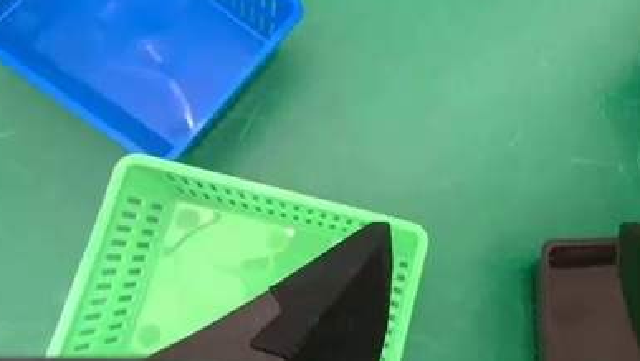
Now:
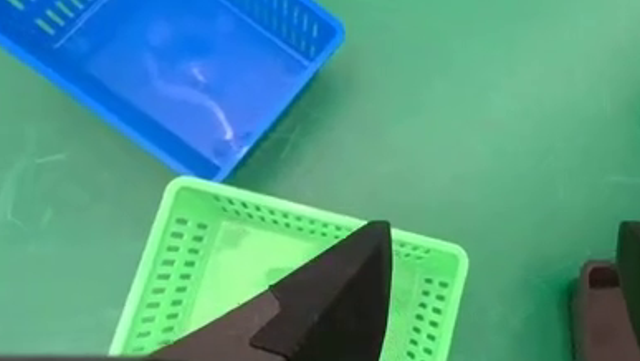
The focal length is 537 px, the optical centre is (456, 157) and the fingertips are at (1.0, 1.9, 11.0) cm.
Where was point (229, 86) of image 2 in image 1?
[184, 64]
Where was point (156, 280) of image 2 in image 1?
[105, 261]
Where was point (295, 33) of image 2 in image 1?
[253, 10]
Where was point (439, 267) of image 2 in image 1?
[399, 247]
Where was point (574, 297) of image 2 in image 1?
[537, 277]
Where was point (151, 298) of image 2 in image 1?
[100, 280]
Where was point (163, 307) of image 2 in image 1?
[115, 290]
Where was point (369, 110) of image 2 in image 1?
[330, 89]
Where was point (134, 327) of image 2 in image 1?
[82, 308]
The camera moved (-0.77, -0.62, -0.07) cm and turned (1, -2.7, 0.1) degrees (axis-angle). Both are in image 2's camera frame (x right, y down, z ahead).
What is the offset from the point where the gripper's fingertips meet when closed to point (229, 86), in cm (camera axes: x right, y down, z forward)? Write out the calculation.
Same point in image 1: (184, 64)
Lens distortion: small
Without the rotation = (184, 64) rotated by (-1, 2.7, -0.1) degrees = (216, 76)
Disparity in x = 216 - 229 = -13 px
Pixels from centre = 216 - 456 = -240 px
Depth = (focal length * move right - pixels from centre * move ahead) / disparity = (537 * (-0.77) - (-240) * (-0.07)) / (-13) = (-413.49 - 16.8) / (-13) = -430.29 / (-13) = 33.1 cm
Right of the camera = (x - centre x) * depth / focal length = (229 - 456) * 33.1 / 537 = -14.0 cm
Down from the camera = (y - centre y) * depth / focal length = (86 - 157) * 33.1 / 537 = -4.4 cm
From the fingertips = (right, down, depth) - fingertips = (-14.0, -4.4, 33.1) - (1.0, 1.9, 11.0) = (-15.0, -6.3, 22.1) cm
Is that point where the fingertips would close? no
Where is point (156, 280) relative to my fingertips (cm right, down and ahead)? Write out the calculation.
Same point in image 1: (105, 261)
Lens distortion: small
Without the rotation = (105, 261) rotated by (-1, 2.7, -0.1) degrees = (139, 268)
Disparity in x = 139 - 156 = -17 px
Pixels from centre = 139 - 456 = -317 px
Depth = (focal length * move right - pixels from centre * move ahead) / disparity = (537 * (-0.77) - (-317) * (-0.07)) / (-17) = (-413.49 - 22.19) / (-17) = -435.68 / (-17) = 25.6 cm
Right of the camera = (x - centre x) * depth / focal length = (156 - 456) * 25.6 / 537 = -14.3 cm
Down from the camera = (y - centre y) * depth / focal length = (280 - 157) * 25.6 / 537 = 5.9 cm
From the fingertips = (right, down, depth) - fingertips = (-14.3, 5.9, 25.6) - (1.0, 1.9, 11.0) = (-15.3, 4.0, 14.6) cm
Is that point where the fingertips would close? no
